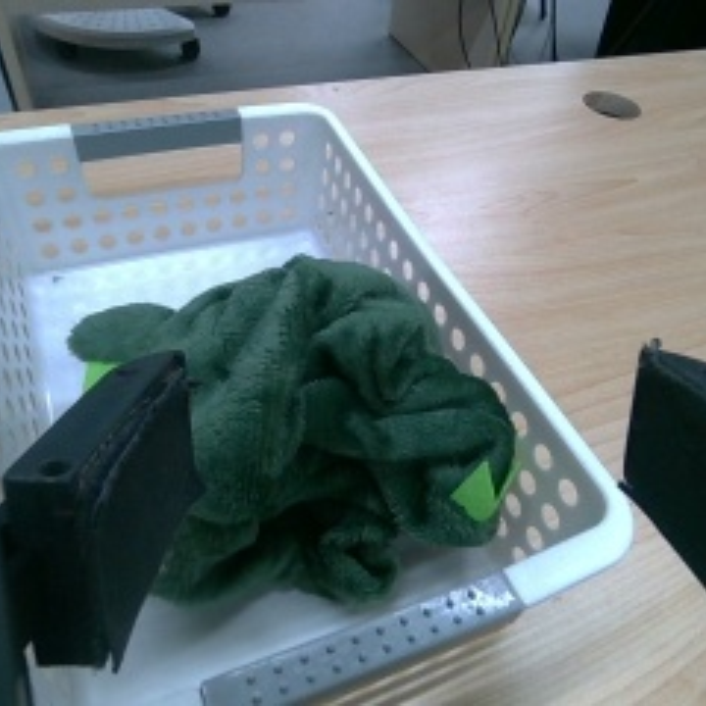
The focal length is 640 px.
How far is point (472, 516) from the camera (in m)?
0.202
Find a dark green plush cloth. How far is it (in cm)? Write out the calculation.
Position in the image: (345, 430)
Opposite edges: (252, 277), (366, 598)
Size in the image = √((366 - 252)² + (598 - 277)²) = 341 px
Real size ≈ 11.5 cm
Depth = focal length × real size / size in the image = 640 × 11.5 / 341 = 21.6 cm
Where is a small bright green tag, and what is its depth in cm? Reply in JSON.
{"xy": [475, 492], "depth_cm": 20.3}
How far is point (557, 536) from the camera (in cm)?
20.9
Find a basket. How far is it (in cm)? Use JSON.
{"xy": [77, 245], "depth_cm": 32.5}
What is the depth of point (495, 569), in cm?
24.4
